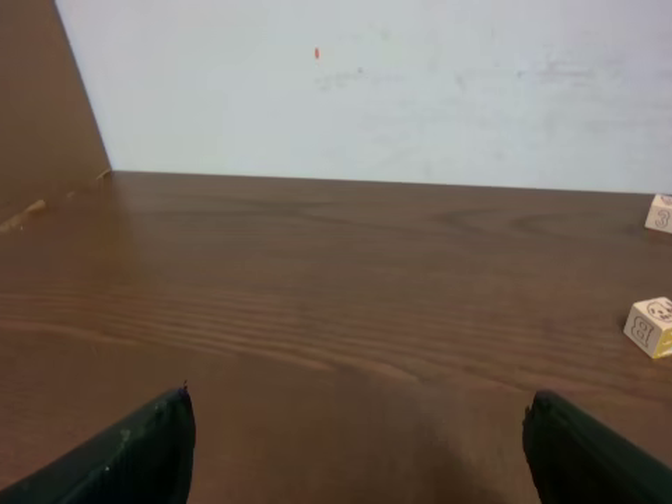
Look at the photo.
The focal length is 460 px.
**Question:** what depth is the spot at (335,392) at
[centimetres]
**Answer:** Somewhere near 32.2 cm.

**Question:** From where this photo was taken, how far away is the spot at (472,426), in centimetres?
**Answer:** Looks like 28.6 cm.

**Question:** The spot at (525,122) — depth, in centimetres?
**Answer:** Its depth is about 54.2 cm.

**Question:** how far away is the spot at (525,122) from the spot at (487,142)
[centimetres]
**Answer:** Close to 5.0 cm.

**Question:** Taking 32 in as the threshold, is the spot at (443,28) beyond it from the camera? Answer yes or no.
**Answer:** No

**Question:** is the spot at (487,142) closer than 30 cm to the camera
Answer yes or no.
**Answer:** No

